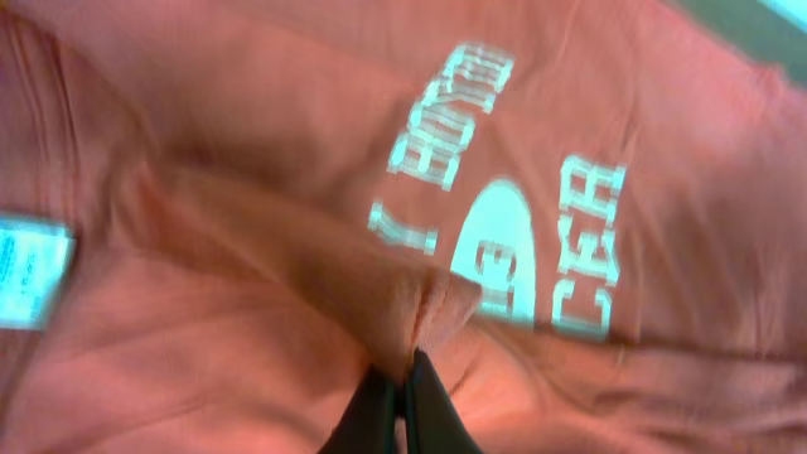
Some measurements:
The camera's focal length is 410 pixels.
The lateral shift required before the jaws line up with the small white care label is 13.4 centimetres left.
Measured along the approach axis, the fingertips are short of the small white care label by 5.9 centimetres.
